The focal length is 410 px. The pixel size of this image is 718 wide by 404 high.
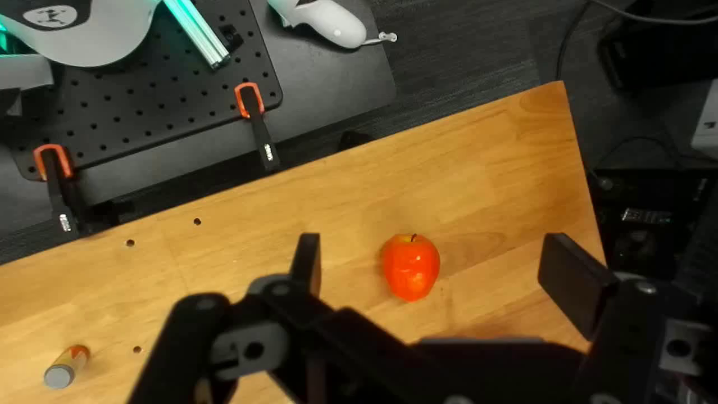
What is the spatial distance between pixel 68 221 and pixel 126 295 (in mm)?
113

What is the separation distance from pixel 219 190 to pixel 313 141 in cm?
73.0

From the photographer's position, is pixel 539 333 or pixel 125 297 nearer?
pixel 125 297

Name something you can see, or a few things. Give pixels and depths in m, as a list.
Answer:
- tomato (411, 269): 0.511 m

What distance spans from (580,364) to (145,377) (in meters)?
0.088

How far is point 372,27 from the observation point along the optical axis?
21.35 inches

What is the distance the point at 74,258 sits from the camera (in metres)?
0.486

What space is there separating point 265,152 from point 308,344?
0.424 m

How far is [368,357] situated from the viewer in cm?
8.1

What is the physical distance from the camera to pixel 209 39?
0.477 m

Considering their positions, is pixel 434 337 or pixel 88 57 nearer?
pixel 88 57

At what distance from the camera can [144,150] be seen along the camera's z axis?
0.491 metres

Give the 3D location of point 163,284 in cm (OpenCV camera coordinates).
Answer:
(-24.0, 10.1, 50.8)

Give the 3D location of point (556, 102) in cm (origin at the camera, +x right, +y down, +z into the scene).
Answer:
(29.1, -14.7, 60.9)

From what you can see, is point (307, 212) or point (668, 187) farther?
point (668, 187)

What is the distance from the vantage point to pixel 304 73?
0.528m

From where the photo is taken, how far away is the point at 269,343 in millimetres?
112

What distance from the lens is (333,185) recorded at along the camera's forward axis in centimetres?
54.5
